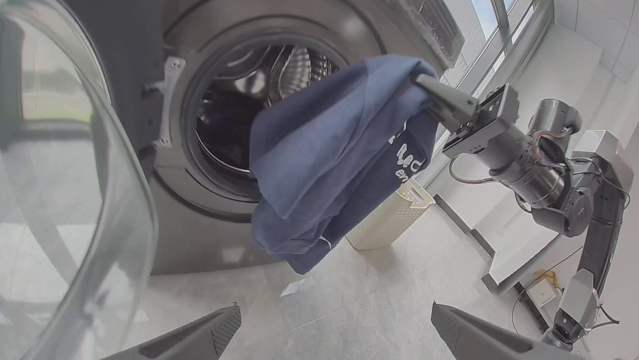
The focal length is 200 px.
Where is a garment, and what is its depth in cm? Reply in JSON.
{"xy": [333, 155], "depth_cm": 17.8}
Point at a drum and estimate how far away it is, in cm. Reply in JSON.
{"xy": [245, 114], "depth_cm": 53.4}
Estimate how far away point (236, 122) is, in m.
0.516
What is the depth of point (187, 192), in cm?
32.4
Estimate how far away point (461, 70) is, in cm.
151.9
